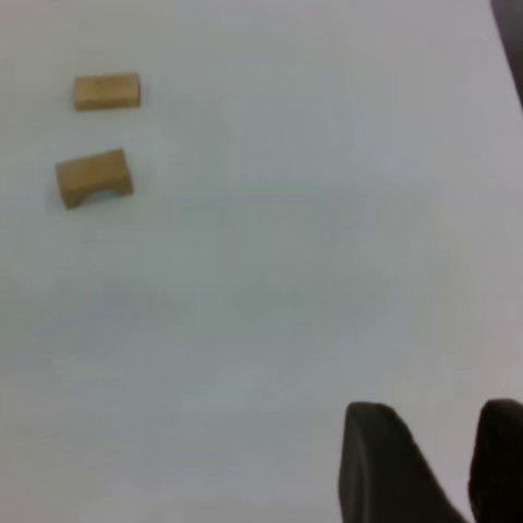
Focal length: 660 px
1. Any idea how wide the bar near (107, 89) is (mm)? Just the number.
35
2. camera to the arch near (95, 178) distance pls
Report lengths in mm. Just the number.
581
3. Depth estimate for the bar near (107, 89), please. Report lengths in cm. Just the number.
66.5
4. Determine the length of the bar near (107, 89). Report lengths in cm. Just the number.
6.7
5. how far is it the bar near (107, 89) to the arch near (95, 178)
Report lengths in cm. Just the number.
13.0
